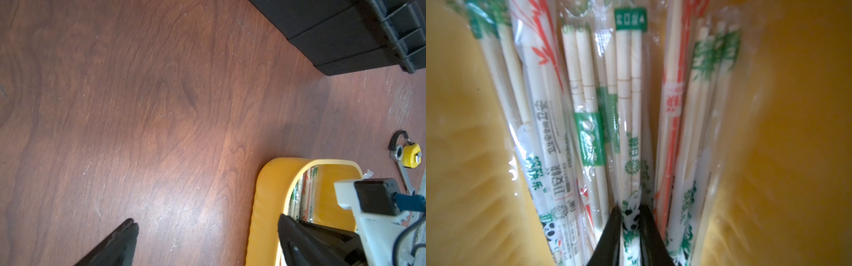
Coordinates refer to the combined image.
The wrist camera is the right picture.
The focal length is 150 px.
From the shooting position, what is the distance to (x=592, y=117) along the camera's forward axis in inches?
2.68

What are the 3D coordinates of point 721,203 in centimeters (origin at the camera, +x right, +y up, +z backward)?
(5.5, -4.2, -9.3)

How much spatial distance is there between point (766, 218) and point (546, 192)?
107 millimetres

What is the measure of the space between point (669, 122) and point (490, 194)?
0.356ft

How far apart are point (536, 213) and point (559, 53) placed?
0.105 meters

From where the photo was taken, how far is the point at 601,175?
77mm

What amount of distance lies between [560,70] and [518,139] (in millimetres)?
33

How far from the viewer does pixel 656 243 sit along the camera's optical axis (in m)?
0.062

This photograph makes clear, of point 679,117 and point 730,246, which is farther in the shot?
point 730,246

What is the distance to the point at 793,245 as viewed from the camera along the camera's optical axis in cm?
6.0

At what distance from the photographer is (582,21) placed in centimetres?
6.0

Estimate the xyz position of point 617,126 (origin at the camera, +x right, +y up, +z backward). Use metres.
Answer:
(-0.008, 0.002, -0.070)

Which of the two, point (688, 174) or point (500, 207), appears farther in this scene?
point (500, 207)

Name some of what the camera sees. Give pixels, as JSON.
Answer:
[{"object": "shallow yellow plastic storage box", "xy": [795, 115]}]

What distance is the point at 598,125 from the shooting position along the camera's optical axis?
7.0 cm

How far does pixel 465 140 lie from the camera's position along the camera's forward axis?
0.071 metres

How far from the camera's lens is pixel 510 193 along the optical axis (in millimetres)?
98
